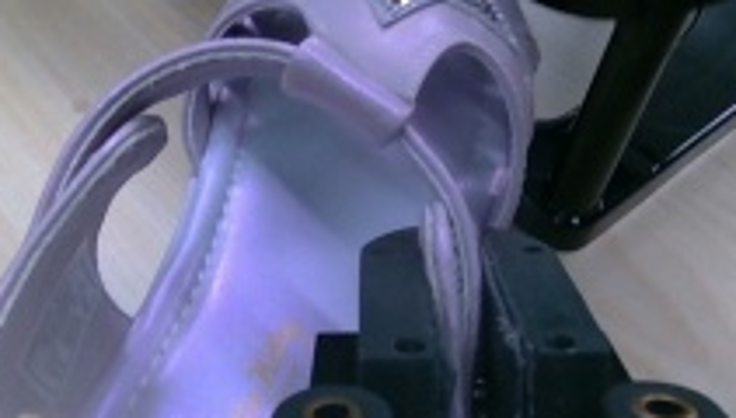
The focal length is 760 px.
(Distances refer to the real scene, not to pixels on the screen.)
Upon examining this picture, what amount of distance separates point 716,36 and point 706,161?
61mm

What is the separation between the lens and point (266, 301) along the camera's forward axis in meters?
0.138

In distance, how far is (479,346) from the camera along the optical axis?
94mm

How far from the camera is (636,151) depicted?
0.849 ft

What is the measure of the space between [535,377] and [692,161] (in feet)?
0.737

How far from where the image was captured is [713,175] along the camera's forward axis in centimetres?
27.1

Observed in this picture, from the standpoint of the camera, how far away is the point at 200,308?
0.450 feet

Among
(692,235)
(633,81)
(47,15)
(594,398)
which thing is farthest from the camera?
(47,15)

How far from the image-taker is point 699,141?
0.266 m

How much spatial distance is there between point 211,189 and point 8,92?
0.161 metres

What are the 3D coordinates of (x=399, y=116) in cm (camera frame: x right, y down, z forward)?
(0.4, -1.2, 10.2)

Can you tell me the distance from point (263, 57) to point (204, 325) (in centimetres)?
5.4

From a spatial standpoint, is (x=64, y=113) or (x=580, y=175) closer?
(x=580, y=175)

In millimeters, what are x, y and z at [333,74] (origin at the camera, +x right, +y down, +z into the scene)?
(-5, -18, 102)

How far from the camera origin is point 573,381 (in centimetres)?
7.6

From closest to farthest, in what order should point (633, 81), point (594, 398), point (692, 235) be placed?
point (594, 398), point (633, 81), point (692, 235)

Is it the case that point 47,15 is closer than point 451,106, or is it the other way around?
point 451,106

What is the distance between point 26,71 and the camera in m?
0.279

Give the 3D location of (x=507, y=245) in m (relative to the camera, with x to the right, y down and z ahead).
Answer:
(0.021, 0.005, 0.111)

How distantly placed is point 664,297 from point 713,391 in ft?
0.108

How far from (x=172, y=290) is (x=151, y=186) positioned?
116 mm

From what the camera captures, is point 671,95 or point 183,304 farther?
point 671,95

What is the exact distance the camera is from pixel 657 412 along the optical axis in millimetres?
71
